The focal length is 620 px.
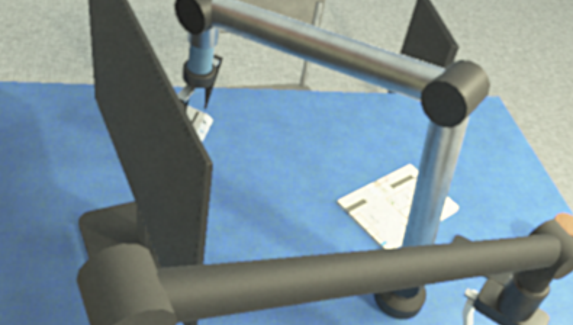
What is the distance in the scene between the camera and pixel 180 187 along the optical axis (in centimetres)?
77.8

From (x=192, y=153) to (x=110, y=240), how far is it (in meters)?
0.532

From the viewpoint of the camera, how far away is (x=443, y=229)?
1312mm

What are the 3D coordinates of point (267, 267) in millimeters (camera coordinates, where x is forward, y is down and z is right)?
(492, 82, -14)

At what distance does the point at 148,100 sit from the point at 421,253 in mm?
431

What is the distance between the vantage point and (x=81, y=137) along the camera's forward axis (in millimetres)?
1361

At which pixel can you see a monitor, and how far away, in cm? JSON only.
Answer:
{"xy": [142, 135], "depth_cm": 91.7}

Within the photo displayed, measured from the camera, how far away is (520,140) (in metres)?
1.585

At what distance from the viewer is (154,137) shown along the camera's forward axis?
85.2 cm

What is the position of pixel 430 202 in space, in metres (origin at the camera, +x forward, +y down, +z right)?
(0.965, 0.062, 0.227)

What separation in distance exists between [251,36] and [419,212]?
1.287ft

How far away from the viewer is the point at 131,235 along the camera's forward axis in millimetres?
1178

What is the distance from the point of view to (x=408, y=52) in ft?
9.000

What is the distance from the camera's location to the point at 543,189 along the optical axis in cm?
145.5

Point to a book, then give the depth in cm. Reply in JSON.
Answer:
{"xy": [386, 206], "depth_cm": 132.4}
